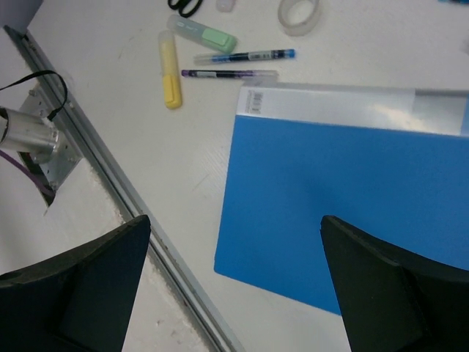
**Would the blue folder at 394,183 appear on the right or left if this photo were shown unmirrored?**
right

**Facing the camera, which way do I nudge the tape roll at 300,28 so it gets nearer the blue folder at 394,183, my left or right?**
left

